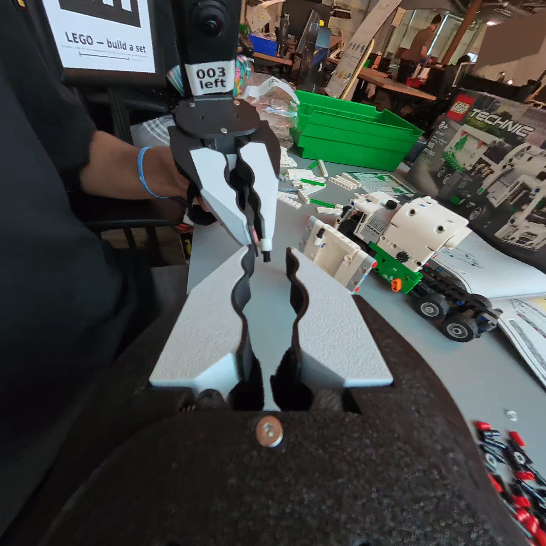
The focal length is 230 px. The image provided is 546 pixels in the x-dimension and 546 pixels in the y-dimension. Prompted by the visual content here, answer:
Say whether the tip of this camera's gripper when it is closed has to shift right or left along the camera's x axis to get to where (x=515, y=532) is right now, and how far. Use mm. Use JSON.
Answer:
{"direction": "right", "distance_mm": 43}

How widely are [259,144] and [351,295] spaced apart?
0.540ft

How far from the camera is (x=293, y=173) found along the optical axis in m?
0.465

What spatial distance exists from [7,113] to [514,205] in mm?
664

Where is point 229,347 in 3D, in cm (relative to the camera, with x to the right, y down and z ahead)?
(-1.4, 2.4, 7.3)

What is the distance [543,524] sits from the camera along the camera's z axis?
15.7 centimetres

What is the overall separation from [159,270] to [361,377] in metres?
0.417

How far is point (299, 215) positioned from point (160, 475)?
0.368 meters

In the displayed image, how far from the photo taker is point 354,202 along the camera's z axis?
28.7cm

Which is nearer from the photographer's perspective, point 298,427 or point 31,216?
point 298,427

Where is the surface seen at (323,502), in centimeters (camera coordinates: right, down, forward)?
(0.9, 4.0, 4.0)

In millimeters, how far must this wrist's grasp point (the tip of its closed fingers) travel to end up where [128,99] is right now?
987

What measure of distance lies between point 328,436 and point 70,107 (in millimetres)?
448

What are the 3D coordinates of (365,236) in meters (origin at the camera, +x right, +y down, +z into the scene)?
(0.118, -0.046, 0.293)

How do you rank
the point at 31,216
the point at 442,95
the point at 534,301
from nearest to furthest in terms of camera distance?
the point at 31,216, the point at 534,301, the point at 442,95

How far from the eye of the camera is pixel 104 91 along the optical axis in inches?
31.32

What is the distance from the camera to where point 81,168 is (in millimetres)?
340

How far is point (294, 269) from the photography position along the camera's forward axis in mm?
118

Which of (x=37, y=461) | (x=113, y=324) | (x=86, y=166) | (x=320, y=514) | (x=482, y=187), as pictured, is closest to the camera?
(x=320, y=514)

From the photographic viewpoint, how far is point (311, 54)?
118.3 cm

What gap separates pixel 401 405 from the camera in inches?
2.28

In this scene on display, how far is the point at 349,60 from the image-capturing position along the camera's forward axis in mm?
1042

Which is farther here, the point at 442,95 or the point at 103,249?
the point at 442,95

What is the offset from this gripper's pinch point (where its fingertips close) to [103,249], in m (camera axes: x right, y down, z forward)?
(-0.226, -0.016, 0.155)

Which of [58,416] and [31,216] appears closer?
[58,416]

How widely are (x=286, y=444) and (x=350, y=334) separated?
1.58 inches

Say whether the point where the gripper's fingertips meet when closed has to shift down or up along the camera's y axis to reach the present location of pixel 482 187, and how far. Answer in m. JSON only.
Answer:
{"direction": "up", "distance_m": 0.147}
